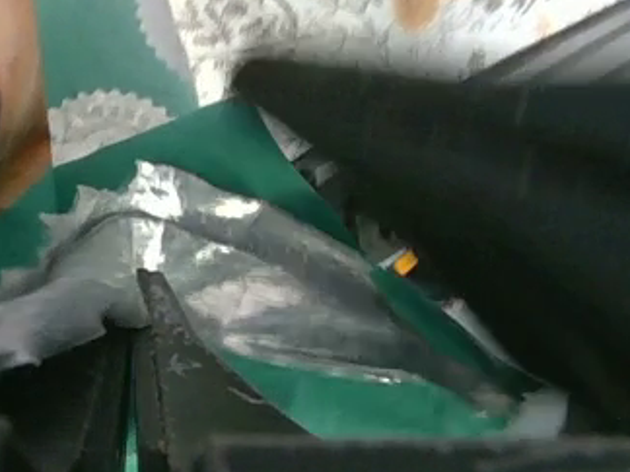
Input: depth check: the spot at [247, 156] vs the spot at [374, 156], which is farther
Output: spot at [247, 156]
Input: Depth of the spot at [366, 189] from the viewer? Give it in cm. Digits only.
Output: 12.9
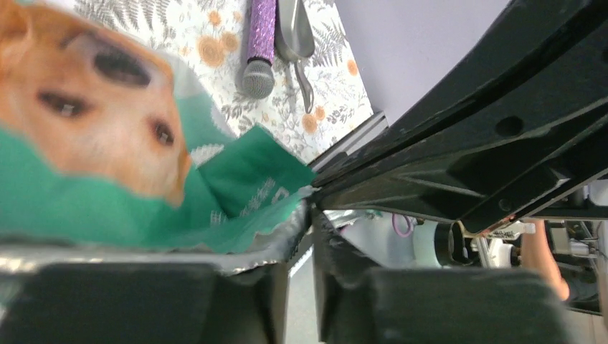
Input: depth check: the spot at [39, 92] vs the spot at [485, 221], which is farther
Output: spot at [485, 221]
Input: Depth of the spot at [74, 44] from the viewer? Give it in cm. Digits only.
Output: 13.3
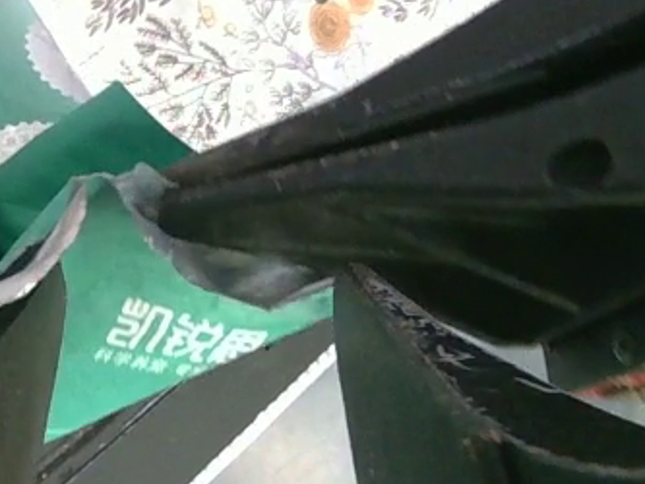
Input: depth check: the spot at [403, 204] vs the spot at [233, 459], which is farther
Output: spot at [233, 459]
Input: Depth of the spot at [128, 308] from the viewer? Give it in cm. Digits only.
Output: 16.7
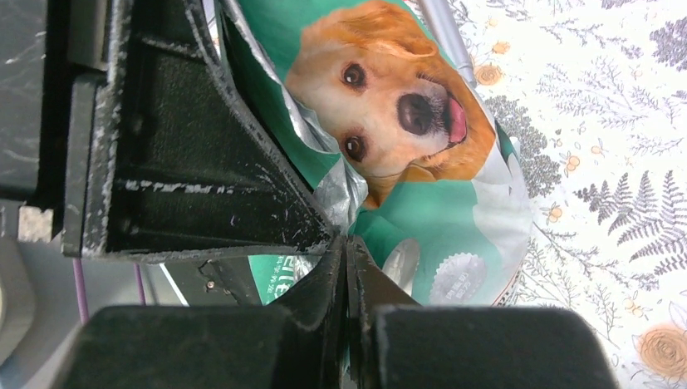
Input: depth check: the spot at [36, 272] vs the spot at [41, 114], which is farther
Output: spot at [36, 272]
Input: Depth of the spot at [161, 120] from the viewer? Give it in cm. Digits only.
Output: 10.5
